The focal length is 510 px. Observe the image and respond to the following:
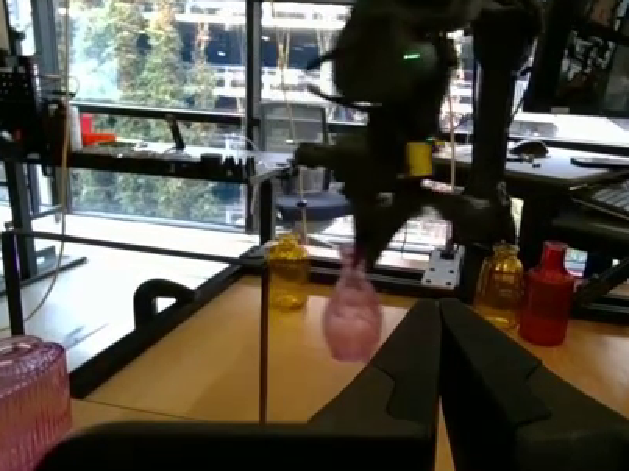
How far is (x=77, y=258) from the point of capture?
10.699 feet

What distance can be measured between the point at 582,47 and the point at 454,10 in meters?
0.753

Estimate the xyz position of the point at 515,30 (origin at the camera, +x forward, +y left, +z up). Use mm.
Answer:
(584, -245, 251)

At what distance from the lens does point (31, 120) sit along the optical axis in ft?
7.253

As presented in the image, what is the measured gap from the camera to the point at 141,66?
3545 millimetres

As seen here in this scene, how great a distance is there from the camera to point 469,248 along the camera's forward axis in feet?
2.447

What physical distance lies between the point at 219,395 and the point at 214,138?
125.98 inches

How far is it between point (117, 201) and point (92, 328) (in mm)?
1606

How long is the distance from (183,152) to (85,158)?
0.392 meters

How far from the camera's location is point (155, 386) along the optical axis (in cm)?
52.9

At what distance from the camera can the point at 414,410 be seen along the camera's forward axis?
0.059 metres

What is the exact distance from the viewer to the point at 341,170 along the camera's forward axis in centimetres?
45.6

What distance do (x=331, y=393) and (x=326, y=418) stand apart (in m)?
0.475

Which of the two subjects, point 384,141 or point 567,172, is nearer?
point 384,141

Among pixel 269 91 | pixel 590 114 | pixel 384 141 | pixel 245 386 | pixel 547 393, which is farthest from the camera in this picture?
pixel 269 91

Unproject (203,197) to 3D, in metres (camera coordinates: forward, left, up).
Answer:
(3.646, 0.749, 0.266)

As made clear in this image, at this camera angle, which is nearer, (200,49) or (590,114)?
(590,114)

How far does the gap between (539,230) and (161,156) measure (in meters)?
1.681

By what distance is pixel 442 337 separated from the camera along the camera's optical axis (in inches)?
3.28

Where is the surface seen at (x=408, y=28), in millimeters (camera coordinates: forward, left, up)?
(356, -68, 149)

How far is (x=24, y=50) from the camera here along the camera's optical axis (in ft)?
11.237

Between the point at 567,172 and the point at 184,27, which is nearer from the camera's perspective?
the point at 567,172

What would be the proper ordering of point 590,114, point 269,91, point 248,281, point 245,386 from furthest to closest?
point 269,91 > point 590,114 > point 248,281 > point 245,386
